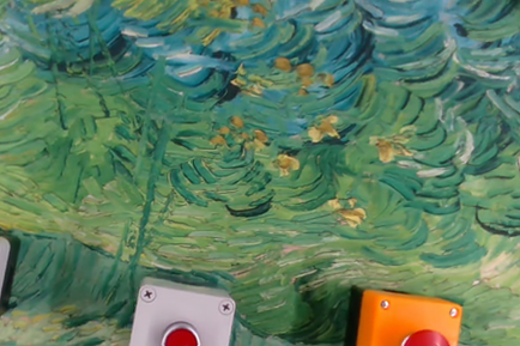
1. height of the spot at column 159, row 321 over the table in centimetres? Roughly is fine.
8
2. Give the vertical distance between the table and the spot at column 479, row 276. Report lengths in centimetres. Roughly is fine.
0
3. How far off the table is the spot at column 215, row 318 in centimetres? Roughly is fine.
8
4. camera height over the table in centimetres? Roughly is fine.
48
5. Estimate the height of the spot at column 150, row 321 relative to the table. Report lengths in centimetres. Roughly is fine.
8
